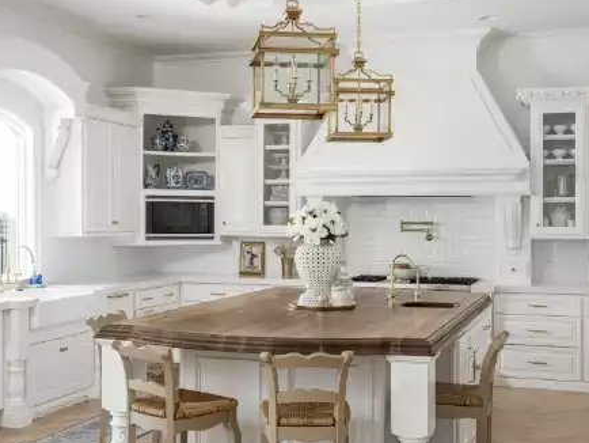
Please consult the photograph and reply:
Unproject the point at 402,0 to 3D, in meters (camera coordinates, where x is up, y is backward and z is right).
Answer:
(1.61, -6.83, 0.79)

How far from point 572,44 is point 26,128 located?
14.9 feet

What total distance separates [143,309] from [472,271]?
284 centimetres

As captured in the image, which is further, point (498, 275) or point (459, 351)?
point (498, 275)

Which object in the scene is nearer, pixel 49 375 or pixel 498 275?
pixel 49 375

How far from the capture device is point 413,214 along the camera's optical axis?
828 centimetres

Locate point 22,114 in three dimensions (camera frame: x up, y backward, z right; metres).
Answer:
(0.81, -7.03, -2.08)

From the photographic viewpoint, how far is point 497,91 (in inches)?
318

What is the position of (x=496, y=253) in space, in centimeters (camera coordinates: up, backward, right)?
(-27, -793, 169)

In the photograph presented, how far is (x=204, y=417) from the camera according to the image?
158 inches

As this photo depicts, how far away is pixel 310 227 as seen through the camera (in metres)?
4.89

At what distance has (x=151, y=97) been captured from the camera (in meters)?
8.09

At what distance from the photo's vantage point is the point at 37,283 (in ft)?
23.0

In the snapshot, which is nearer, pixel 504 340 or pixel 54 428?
pixel 504 340

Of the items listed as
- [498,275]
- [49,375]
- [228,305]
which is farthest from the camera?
[498,275]

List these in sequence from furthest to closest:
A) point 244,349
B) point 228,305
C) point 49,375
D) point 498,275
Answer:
point 498,275, point 49,375, point 228,305, point 244,349

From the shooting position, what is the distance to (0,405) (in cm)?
599

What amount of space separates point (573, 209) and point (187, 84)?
3696 mm

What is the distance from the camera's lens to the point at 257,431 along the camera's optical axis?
4.52 m

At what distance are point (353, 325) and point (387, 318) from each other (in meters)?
0.32

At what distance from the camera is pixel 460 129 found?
300 inches

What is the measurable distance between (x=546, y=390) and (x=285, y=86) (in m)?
3.15

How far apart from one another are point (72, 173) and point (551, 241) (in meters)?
4.03
